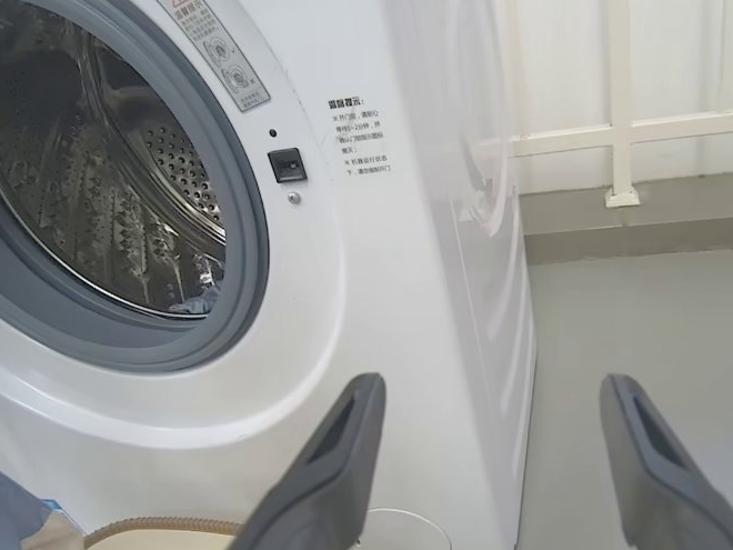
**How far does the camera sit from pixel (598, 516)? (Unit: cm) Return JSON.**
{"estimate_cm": 55.3}

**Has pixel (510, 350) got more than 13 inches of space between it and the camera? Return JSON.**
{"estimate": true}

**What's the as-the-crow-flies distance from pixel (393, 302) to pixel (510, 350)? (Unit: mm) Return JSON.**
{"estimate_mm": 252}

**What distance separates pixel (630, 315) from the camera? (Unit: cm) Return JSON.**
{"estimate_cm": 83.9}

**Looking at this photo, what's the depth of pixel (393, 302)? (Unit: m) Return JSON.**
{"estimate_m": 0.387}

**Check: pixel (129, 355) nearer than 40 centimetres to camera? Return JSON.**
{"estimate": false}

